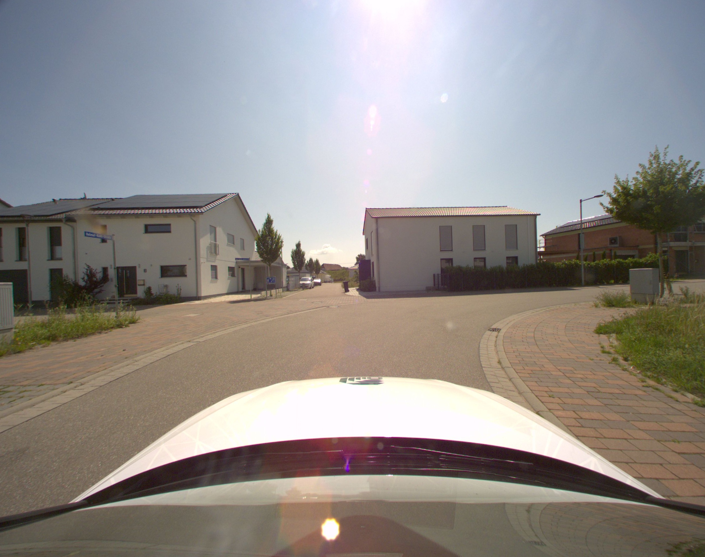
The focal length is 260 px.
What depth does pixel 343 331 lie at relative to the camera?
7281mm

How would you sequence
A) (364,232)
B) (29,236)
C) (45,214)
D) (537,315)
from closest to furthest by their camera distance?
(537,315) → (29,236) → (45,214) → (364,232)

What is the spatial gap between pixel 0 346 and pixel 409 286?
20.0 metres

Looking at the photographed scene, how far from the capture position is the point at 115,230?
18308 mm

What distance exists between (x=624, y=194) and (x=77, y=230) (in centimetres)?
3151

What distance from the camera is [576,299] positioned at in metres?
12.9

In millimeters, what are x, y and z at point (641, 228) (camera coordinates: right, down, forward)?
(12479, -2099, 11597)

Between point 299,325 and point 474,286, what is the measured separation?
49.5ft

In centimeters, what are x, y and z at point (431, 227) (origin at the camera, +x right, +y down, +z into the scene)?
(612, -404, 2180)

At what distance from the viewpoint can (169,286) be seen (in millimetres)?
18441

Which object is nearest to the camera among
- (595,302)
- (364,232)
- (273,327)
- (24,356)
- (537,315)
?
(24,356)

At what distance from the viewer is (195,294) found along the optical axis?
1854 centimetres

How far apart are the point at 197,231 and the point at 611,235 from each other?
4100 centimetres

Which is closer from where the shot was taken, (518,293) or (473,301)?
(473,301)

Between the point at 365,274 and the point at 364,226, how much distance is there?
20.6ft

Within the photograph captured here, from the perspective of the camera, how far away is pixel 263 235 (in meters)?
20.7

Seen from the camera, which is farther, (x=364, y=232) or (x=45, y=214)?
(x=364, y=232)

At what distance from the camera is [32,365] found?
4.54 meters

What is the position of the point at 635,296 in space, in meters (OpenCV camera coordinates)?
(11.38, 0.77, 10.81)

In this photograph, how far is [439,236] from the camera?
21.8m

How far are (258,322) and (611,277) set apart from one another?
85.1 ft

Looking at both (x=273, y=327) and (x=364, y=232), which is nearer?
(x=273, y=327)

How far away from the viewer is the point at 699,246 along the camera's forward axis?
86.3ft
